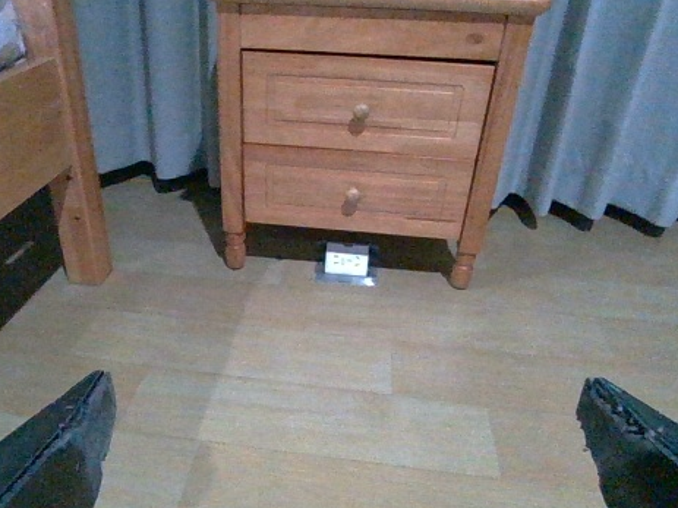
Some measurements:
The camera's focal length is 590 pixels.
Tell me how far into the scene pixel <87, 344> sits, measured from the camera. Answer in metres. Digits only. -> 0.892
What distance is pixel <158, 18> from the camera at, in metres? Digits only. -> 1.081
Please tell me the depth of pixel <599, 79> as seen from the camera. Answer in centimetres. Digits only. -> 113.6
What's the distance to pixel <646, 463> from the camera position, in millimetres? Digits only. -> 86
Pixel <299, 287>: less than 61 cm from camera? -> no
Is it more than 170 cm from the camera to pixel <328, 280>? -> no
